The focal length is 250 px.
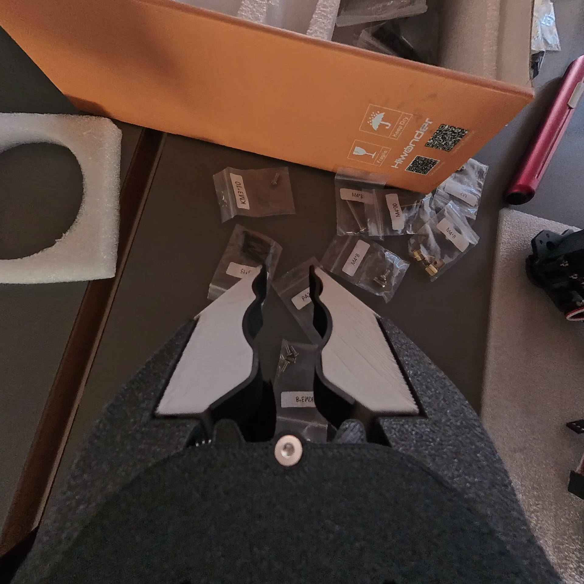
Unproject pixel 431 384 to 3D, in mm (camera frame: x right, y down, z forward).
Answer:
(40, 26, 70)

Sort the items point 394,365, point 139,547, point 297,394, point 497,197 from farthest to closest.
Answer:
point 497,197
point 297,394
point 394,365
point 139,547

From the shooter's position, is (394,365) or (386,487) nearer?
(386,487)

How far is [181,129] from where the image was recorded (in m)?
0.187

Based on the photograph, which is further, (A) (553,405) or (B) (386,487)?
(A) (553,405)

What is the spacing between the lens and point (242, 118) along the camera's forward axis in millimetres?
164

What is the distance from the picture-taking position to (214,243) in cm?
18.5

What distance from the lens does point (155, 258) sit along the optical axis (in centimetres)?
17.9

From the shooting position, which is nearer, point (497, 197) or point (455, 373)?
point (455, 373)

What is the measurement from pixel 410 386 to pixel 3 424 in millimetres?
239

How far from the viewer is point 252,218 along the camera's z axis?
0.190m

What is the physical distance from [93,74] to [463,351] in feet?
1.036

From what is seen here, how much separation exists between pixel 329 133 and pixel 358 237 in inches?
2.91

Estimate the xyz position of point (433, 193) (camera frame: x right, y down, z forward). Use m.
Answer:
(0.118, -0.082, 0.204)

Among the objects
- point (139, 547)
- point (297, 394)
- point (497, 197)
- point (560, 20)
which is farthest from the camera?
point (560, 20)

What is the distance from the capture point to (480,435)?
0.191ft

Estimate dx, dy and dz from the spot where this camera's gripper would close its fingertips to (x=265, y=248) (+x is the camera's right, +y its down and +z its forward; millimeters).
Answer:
(-20, -19, 32)

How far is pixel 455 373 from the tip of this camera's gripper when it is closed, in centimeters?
14.6

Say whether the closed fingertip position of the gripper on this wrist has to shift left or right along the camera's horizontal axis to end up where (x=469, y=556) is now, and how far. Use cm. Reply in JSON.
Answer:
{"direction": "right", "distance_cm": 2.8}

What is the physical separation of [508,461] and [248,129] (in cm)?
29.7

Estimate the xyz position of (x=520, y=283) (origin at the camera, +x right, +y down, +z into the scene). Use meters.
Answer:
(0.182, -0.006, 0.195)

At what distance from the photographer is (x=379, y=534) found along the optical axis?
0.134 feet

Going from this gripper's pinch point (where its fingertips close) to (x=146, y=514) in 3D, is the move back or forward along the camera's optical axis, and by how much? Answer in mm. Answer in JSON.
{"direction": "back", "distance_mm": 110}

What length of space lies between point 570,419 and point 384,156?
0.234m

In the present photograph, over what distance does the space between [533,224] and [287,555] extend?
28.0 centimetres

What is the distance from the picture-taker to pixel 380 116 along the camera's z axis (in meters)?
0.142

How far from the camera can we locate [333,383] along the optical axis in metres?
0.070
